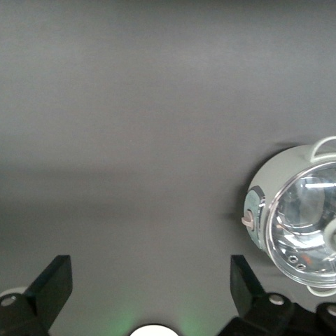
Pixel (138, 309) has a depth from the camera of 66.9 cm.
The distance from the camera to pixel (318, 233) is 52.1 cm.
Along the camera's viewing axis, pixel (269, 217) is 46.6 cm out.
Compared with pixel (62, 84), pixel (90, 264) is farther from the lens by 10.5 cm.
